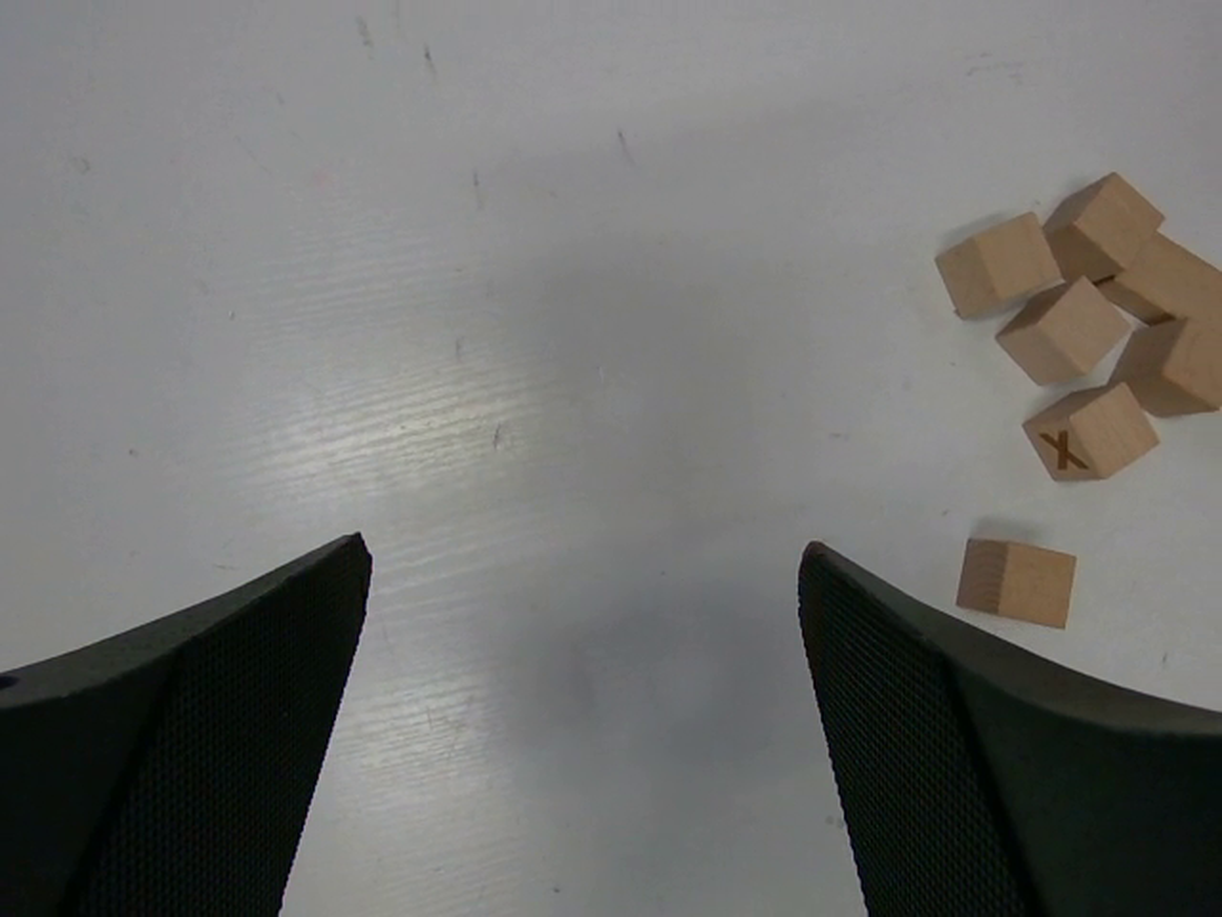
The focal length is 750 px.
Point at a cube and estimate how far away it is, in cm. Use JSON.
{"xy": [1007, 262], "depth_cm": 29.7}
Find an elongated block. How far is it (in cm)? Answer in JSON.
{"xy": [1016, 581], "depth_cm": 29.0}
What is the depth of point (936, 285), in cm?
32.4
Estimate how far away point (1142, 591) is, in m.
0.327
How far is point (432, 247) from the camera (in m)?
0.303
